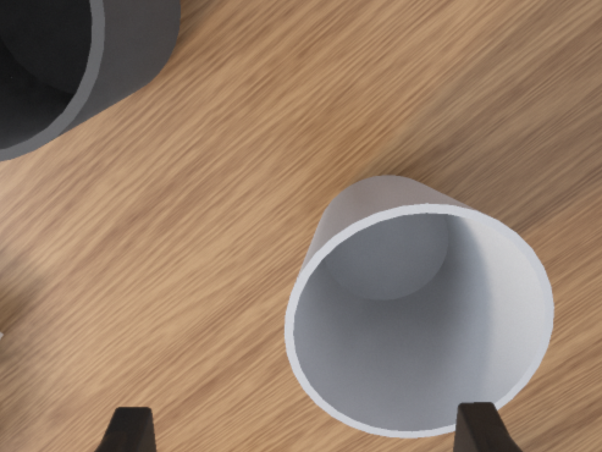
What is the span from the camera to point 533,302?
19.8cm

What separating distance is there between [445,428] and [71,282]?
0.178 meters

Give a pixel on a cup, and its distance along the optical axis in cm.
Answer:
(414, 309), 26.2 cm

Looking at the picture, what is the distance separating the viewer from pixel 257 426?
11.94 inches

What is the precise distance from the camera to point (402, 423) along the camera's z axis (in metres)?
0.212

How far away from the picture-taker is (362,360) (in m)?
0.234

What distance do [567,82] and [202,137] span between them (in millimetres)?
155

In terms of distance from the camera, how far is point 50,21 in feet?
0.739

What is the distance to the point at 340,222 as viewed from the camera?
0.194 m

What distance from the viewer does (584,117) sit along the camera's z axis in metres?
0.246

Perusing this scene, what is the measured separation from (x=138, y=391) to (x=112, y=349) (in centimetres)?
2.7

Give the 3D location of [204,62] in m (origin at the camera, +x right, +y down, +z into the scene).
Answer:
(-0.040, -0.067, 0.236)

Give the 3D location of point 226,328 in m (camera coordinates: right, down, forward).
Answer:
(-0.036, 0.050, 0.281)

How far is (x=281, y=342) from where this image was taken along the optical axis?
28.5cm
